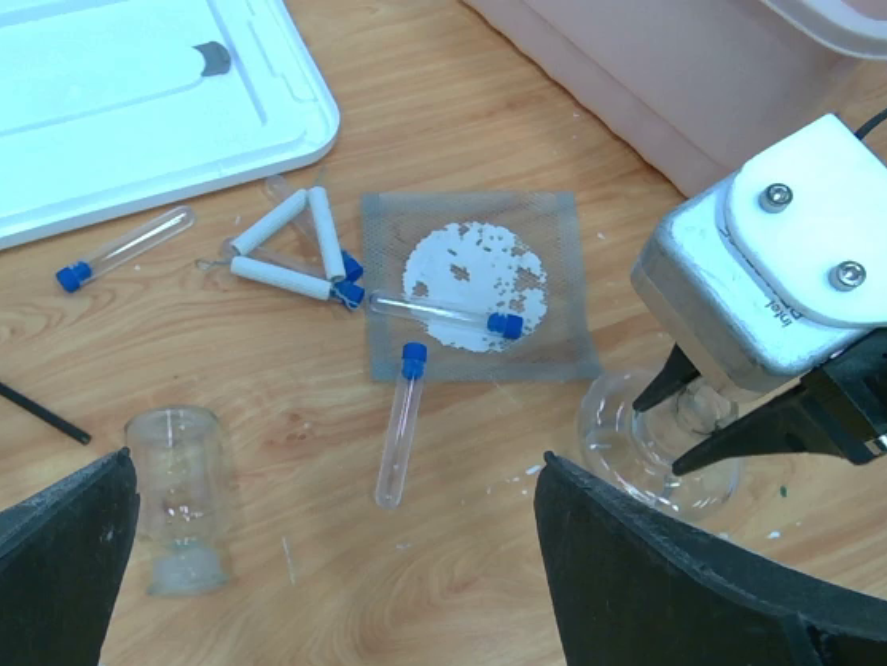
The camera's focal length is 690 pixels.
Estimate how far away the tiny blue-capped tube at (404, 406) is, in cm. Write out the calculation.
True span ≈ 8.5 cm
Edge pixels: (386, 507), (417, 342)
Apparent span = √((417 − 386)² + (507 − 342)²) = 168 px
Distance = focal length × true span / apparent span = 690 × 8.5 / 168 = 34.9 cm
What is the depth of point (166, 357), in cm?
36.7
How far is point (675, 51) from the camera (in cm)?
36.3
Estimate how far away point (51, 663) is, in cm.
10.4
